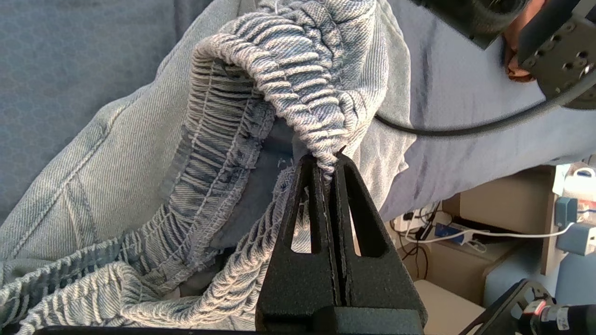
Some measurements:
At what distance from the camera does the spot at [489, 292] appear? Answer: 127 cm
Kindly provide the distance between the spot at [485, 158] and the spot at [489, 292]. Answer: 100 cm
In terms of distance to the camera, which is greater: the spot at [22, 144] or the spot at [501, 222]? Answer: the spot at [501, 222]
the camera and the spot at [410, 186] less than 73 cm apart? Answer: yes
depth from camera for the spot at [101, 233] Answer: 20 cm
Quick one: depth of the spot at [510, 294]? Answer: 47 cm
